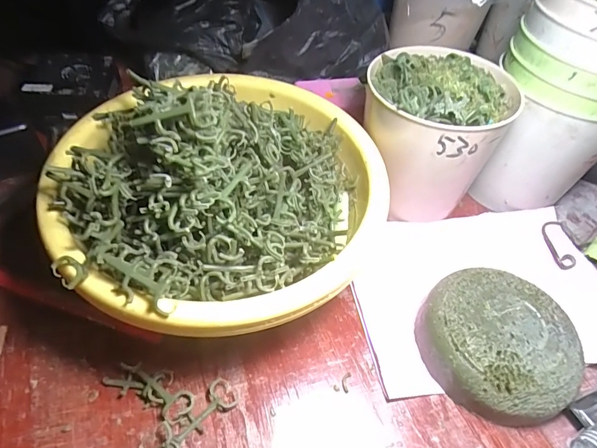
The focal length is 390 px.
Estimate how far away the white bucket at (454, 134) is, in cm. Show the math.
Endpoints: (432, 46), (432, 221)
Actual size: about 14.8 cm
Apparent size = 221 - 46 = 175 px
Depth = focal length * actual size / apparent size = 390 * 14.8 / 175 = 33.0 cm
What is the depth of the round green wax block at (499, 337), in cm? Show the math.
Endpoints: (416, 346), (582, 346)
Actual size: about 11.6 cm
Apparent size = 582 - 416 = 166 px
Depth = focal length * actual size / apparent size = 390 * 11.6 / 166 = 27.3 cm
